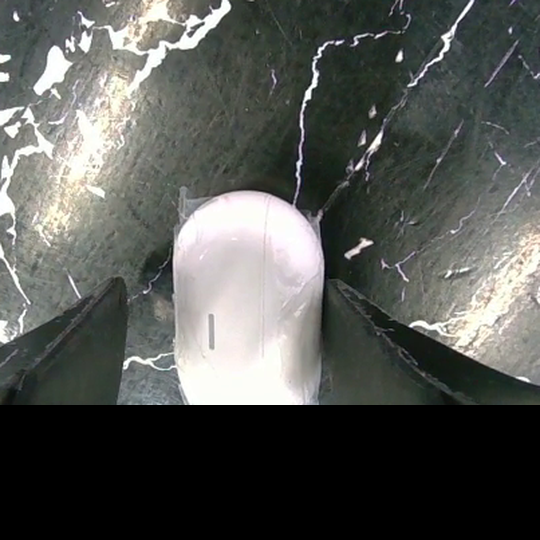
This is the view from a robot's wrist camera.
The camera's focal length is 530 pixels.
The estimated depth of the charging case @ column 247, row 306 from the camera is 5 inches.
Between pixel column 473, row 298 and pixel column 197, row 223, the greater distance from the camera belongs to pixel column 473, row 298.
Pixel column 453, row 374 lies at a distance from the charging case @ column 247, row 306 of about 2 inches.
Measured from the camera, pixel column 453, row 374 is 3 inches away.
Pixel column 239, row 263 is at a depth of 5 inches.
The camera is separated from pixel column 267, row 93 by 6 inches.
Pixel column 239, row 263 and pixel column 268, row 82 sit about 2 inches from each other.
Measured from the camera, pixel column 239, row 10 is 5 inches away.
